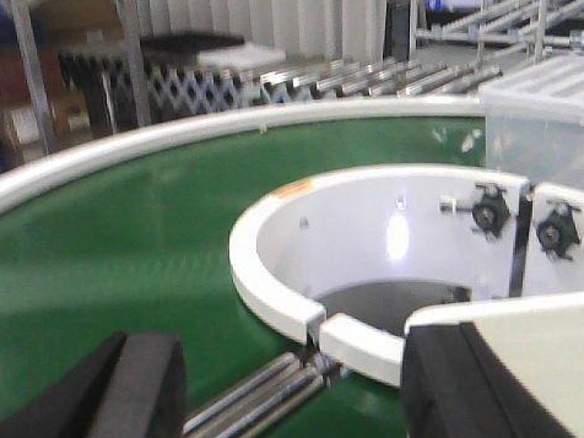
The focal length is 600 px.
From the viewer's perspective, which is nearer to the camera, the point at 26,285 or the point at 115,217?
the point at 26,285

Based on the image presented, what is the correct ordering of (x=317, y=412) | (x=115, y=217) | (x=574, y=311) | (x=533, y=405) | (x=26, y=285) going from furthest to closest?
(x=115, y=217)
(x=26, y=285)
(x=317, y=412)
(x=574, y=311)
(x=533, y=405)

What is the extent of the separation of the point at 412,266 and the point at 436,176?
171 millimetres

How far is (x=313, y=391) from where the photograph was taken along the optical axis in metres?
0.65

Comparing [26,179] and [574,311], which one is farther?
[26,179]

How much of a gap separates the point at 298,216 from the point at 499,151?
1.360 ft

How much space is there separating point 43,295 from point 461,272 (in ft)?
2.31

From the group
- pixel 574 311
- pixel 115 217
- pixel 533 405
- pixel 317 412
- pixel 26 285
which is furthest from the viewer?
pixel 115 217

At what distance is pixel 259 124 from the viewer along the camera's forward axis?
158.1 cm

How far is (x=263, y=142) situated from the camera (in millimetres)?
1461

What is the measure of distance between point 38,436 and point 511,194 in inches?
40.52

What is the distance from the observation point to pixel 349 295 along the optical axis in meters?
1.08

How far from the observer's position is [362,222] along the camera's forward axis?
1.11m

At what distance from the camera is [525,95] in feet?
3.57

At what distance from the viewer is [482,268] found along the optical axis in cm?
109.3

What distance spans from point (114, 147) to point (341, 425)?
3.144 feet

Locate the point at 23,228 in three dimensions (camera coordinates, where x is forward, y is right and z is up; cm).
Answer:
(106.2, -46.5, -1.7)

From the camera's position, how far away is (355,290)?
1085 millimetres

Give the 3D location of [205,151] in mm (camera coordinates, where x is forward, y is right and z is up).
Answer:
(1414, -201, 158)

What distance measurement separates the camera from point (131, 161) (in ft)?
4.51

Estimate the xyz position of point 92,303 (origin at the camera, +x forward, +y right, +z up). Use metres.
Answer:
(0.833, -0.272, -0.115)

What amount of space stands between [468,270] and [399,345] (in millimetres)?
511

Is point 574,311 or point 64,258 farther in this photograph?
point 64,258
